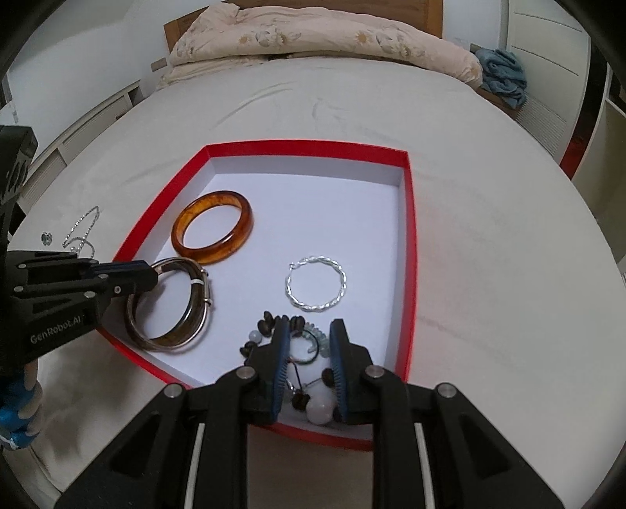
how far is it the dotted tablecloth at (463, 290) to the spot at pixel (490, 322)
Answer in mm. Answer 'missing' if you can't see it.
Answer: missing
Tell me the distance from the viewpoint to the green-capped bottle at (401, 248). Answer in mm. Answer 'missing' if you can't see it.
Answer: missing
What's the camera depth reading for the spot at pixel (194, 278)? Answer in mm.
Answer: 156 mm
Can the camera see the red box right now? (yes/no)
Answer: Yes
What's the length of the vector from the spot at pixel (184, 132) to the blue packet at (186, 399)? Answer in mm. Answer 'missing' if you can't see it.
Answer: missing
